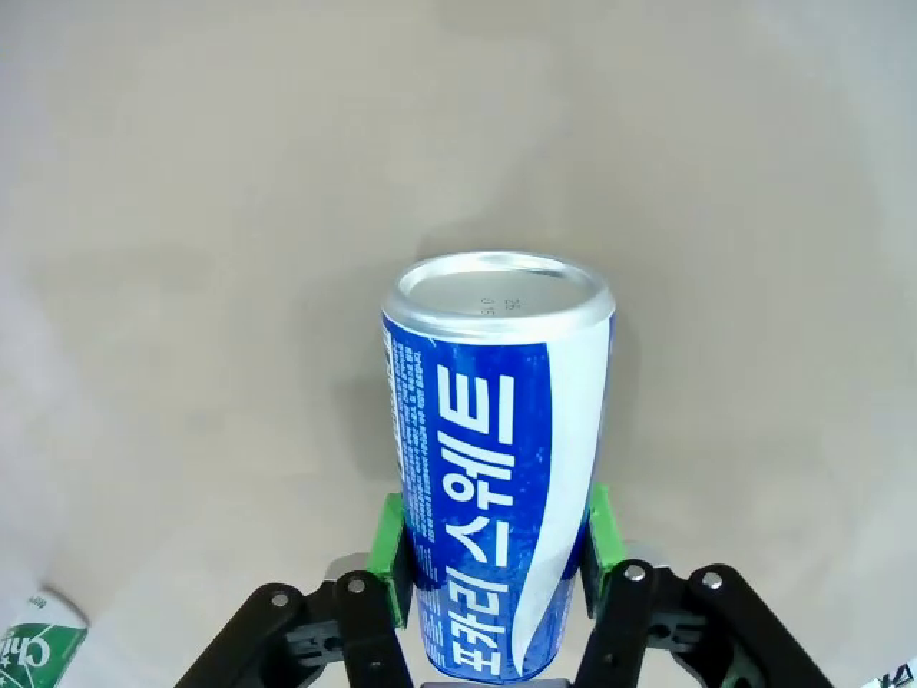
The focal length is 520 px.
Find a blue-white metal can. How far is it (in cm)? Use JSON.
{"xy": [497, 336], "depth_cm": 9.0}
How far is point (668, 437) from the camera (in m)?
0.16
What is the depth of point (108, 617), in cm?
26.6
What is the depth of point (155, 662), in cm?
28.7
